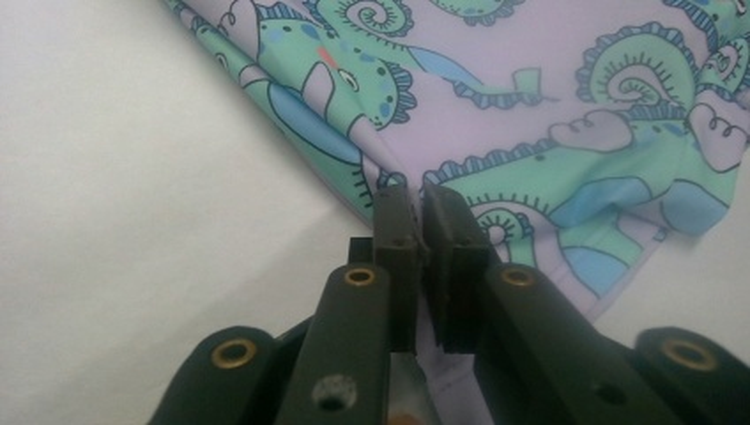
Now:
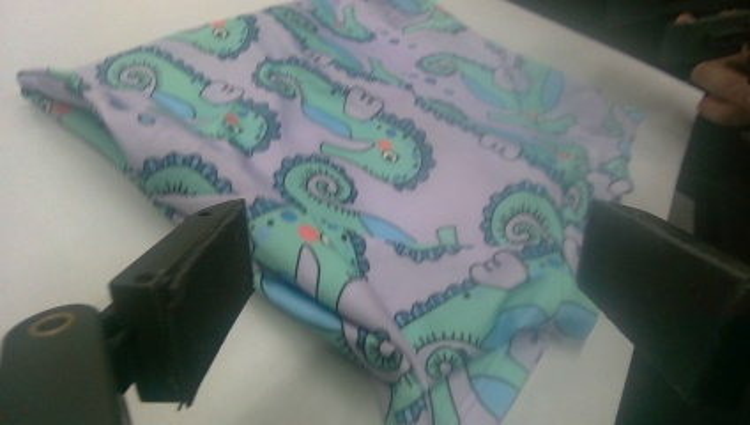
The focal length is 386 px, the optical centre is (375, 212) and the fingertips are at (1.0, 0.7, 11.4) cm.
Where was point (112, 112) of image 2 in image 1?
out of view
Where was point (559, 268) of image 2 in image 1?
[681, 136]
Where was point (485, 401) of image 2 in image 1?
[579, 274]
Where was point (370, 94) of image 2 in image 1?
out of view
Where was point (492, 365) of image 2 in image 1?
[592, 237]
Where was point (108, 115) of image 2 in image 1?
out of view
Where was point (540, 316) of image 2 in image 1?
[642, 191]
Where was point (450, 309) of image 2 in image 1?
[514, 169]
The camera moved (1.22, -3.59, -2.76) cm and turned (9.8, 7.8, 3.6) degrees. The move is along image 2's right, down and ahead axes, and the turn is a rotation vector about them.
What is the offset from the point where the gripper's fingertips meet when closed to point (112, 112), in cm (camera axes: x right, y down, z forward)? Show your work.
Match in image 1: out of view, so can't triangulate
Depth by eye ~ 17.5 cm
Right of the camera ~ -12.1 cm
Down from the camera ~ -4.6 cm
From the fingertips = (right, down, depth) - fingertips = (-12.1, -4.6, 17.5) - (1.0, 0.7, 11.4) = (-13.1, -5.3, 6.1) cm
Is that point where the fingertips would close? no
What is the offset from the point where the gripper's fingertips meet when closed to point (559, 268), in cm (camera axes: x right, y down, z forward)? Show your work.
Match in image 1: (681, 136)
Lens distortion: small
Corrected for the turn = (681, 136) rotated by (-9.8, -7.8, -3.6) degrees = (595, 191)
Parallax in y = 191 - 268 = -77 px
Pixels from centre = 191 - 212 = -21 px
Depth = (focal length * move down - pixels from centre * move ahead) / parallax = (386 * (-3.59) - (-21) * (-2.76)) / (-77) = (-1385.74 - 57.96) / (-77) = -1443.7 / (-77) = 18.7 cm
Right of the camera = (x - centre x) * depth / focal length = (559 - 375) * 18.7 / 386 = 8.9 cm
Down from the camera = (y - centre y) * depth / focal length = (268 - 212) * 18.7 / 386 = 2.7 cm
From the fingertips = (right, down, depth) - fingertips = (8.9, 2.7, 18.7) - (1.0, 0.7, 11.4) = (7.9, 2.0, 7.3) cm
Is that point where the fingertips would close? no
